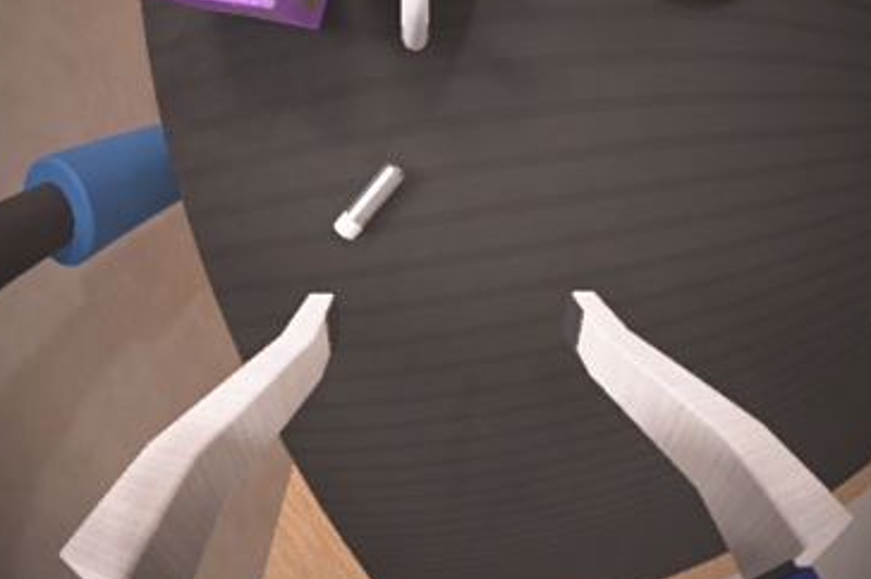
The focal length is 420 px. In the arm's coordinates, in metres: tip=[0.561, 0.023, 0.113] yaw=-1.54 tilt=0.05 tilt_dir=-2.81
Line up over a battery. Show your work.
Battery: pixel (369, 199)
Spot straight below the gripper: (441, 221)
Offset right in the picture ≈ -0.041 m
Offset up in the picture ≈ 0.018 m
Picture right, in the arm's axes = (cos(yaw), sin(yaw)) = (cos(-1.54), sin(-1.54)) = (0.031, -1.000)
Picture up, in the arm's axes = (-sin(yaw), cos(yaw)) = (1.000, 0.031)
Move = offset right × picture right + offset up × picture up = -0.041 × (0.031, -1.000) + 0.018 × (1.000, 0.031) = (0.017, 0.042) m
New position = tip + move = (0.561, 0.023) + (0.017, 0.042) = (0.578, 0.065) m
Distance to move = √(0.017² + 0.042²) = 0.045 m
Lined up already (within 0.02 m)? 0.045 ≥ 0.02, so no
